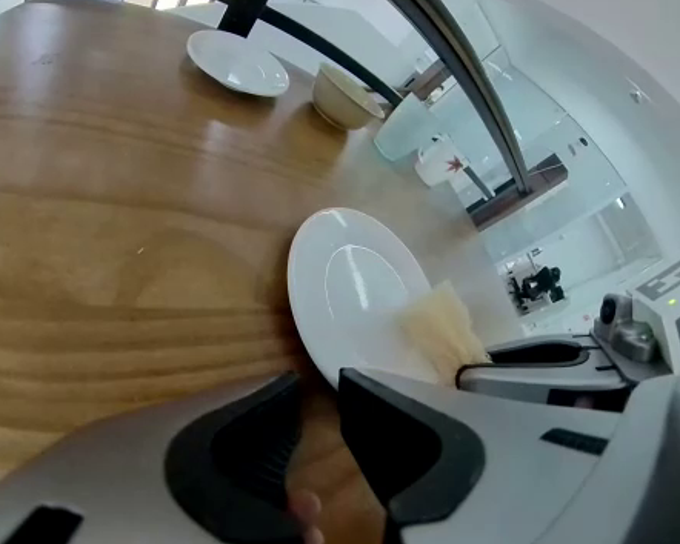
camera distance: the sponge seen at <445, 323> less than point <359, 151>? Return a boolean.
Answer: True
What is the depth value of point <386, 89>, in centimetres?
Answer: About 48.0 centimetres.
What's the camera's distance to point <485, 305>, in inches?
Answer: About 14.7 inches.
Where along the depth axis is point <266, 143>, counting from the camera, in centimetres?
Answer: About 17.5 centimetres.
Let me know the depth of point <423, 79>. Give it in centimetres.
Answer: About 173.4 centimetres.
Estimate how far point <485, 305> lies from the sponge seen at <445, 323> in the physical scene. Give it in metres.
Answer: About 0.276 metres.
